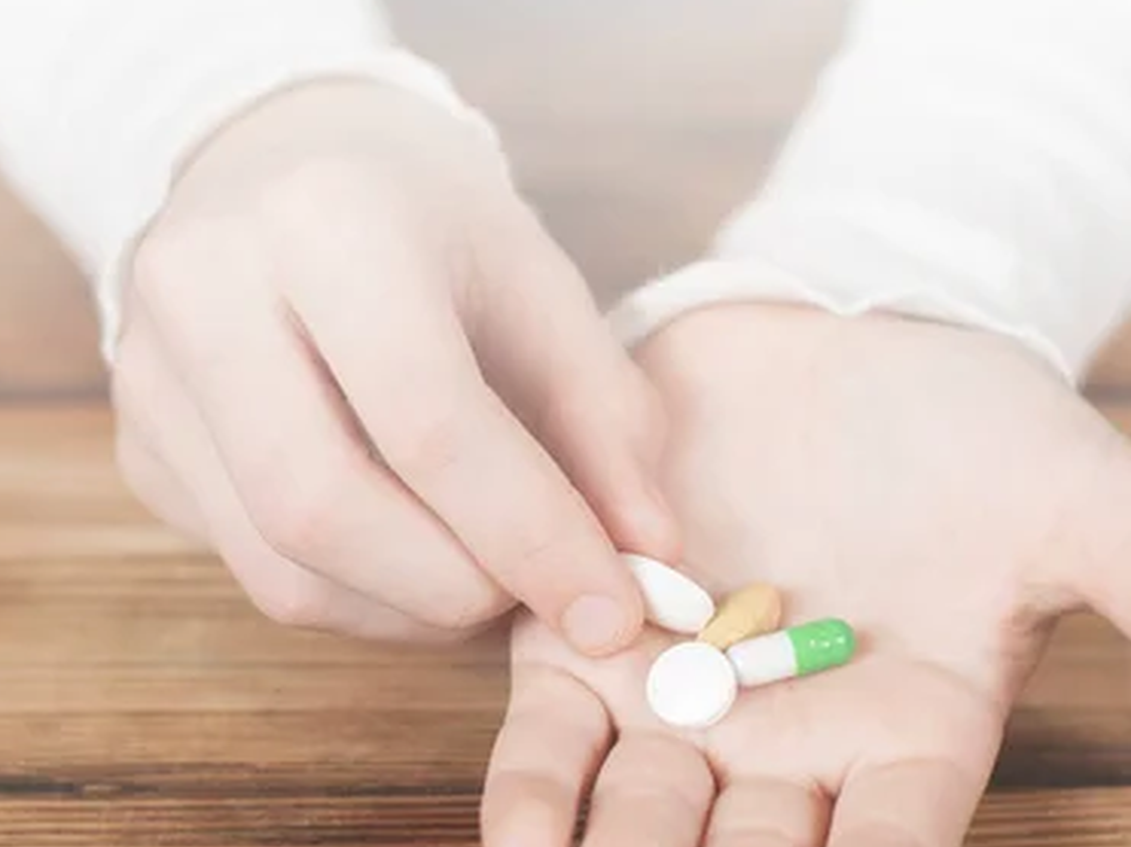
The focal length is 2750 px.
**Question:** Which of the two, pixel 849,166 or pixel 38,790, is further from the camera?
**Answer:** Pixel 849,166

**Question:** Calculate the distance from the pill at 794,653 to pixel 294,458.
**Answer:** Approx. 7.9 cm

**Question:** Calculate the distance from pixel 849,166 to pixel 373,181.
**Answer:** Approx. 12.7 cm

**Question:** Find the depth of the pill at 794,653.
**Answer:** Approx. 40.5 cm

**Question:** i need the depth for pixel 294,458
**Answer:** Approx. 40.8 cm

